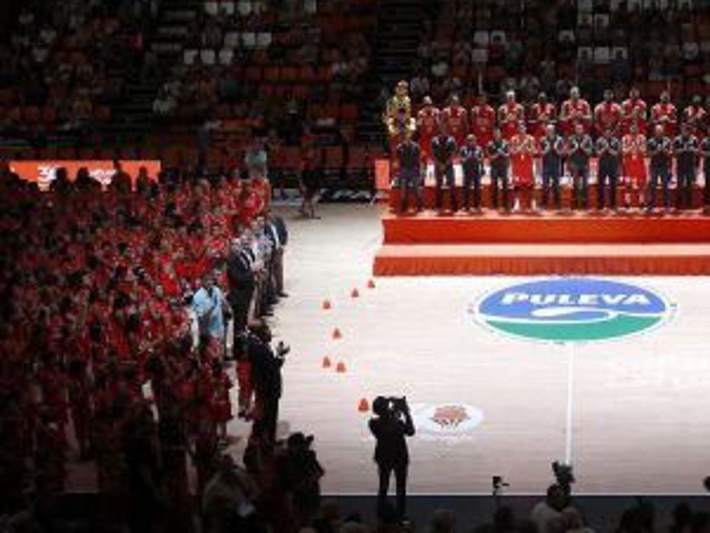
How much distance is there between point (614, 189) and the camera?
19.8m

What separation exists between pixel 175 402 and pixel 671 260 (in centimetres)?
886

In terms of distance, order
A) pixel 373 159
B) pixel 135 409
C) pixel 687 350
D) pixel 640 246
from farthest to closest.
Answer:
pixel 373 159 → pixel 640 246 → pixel 687 350 → pixel 135 409

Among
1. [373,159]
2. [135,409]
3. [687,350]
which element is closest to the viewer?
[135,409]

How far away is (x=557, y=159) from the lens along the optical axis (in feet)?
65.1

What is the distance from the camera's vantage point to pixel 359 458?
45.8 feet

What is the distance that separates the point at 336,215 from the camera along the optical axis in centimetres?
2345

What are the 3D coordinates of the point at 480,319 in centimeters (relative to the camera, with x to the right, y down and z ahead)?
(165, 71, 1777)

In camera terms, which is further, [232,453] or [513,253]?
[513,253]

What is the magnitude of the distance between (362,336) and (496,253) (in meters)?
3.09

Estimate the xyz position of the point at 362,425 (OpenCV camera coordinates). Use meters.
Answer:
(0.09, 1.71, 14.74)

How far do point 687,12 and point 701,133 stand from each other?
762 cm

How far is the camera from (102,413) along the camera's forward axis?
12.6 meters

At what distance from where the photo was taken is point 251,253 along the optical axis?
17.1 metres

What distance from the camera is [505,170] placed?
2005cm

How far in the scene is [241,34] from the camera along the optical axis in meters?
27.8

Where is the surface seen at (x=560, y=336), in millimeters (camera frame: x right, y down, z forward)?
(2610, 903, 17014)

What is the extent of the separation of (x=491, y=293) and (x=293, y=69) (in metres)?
9.38

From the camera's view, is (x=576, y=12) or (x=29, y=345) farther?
(x=576, y=12)

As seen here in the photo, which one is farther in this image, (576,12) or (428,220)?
(576,12)

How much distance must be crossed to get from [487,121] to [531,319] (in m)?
4.44

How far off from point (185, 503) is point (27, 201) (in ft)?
29.2

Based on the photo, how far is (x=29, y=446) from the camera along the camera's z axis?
12.6 metres
